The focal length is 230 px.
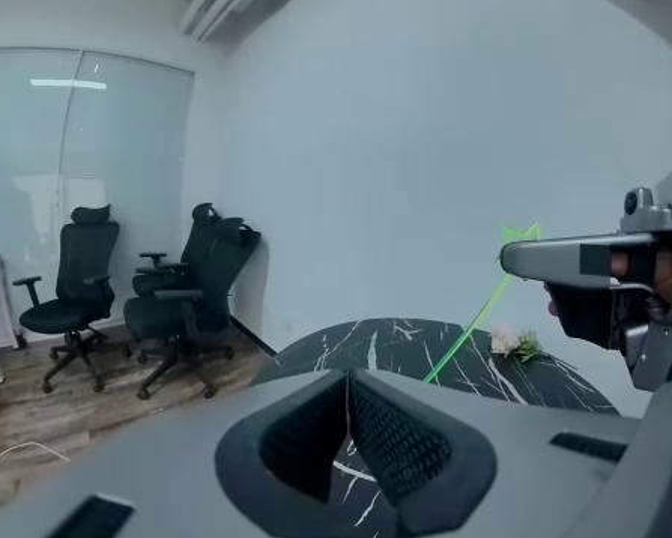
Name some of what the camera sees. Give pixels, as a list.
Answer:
- stick (468, 329)

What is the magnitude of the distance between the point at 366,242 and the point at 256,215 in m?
0.922

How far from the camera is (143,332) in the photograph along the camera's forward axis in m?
0.956

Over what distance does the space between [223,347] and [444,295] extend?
5.070 feet

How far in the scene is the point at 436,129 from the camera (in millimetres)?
687

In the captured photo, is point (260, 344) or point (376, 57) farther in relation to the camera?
point (260, 344)

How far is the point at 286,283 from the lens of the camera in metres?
1.401

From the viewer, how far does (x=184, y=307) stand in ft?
3.501

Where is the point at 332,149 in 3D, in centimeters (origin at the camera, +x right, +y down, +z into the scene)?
(-1.8, -57.4, 101.3)

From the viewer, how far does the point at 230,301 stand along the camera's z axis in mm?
2023

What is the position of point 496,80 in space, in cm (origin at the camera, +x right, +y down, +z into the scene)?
(52.8, -62.3, 51.3)

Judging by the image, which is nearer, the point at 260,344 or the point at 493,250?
the point at 493,250

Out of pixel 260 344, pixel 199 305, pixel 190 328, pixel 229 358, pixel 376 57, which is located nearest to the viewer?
pixel 376 57

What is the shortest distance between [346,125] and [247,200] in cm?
96.1

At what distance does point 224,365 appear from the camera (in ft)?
4.896

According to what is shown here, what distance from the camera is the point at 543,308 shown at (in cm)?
54.3

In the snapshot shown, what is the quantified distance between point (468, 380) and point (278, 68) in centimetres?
193.4

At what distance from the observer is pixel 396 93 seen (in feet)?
2.489
